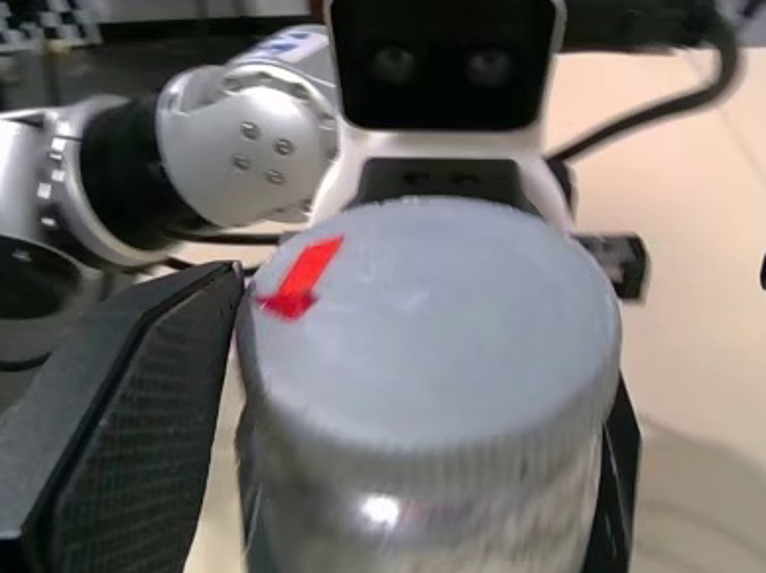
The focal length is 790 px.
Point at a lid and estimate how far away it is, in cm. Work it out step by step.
Pixel: (446, 353)
Endpoints: (239, 344), (619, 344)
Span in pixels = 619 - 239 = 380 px
Real span: about 4.4 cm
Depth = focal length * real span / span in pixels = 790 * 4.4 / 380 = 9.1 cm
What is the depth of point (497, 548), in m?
0.082
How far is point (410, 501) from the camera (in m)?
0.078
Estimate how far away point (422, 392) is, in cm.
8.1
